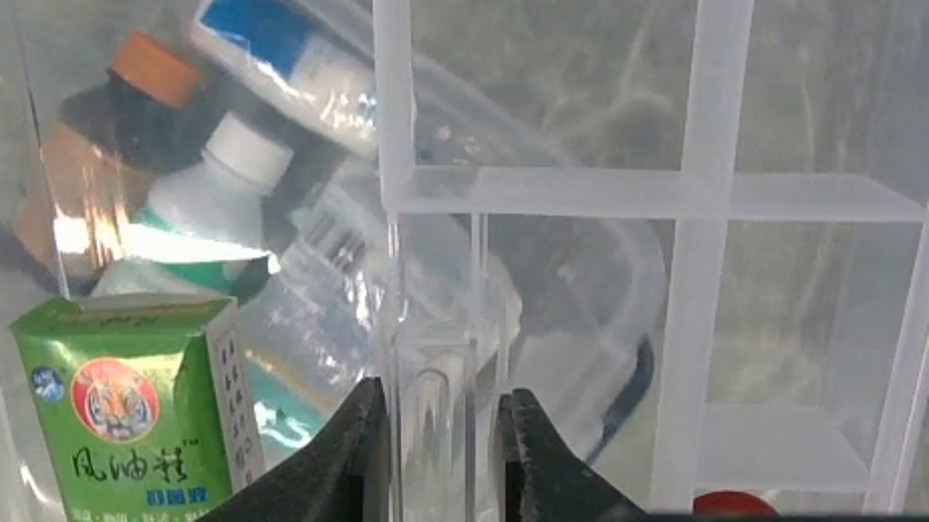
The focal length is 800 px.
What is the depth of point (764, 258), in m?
0.32
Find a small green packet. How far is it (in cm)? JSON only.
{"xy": [140, 379], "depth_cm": 13.2}
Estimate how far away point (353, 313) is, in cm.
28.0
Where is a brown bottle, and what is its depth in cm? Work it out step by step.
Pixel: (113, 142)
Endpoints: (22, 269), (184, 58)
Span in the image = √((184 - 22)² + (269 - 58)²) = 266 px
True span ≈ 9.1 cm
Distance = focal length · true span / span in the image = 800 · 9.1 / 266 = 27.4 cm
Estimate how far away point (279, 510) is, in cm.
8.4
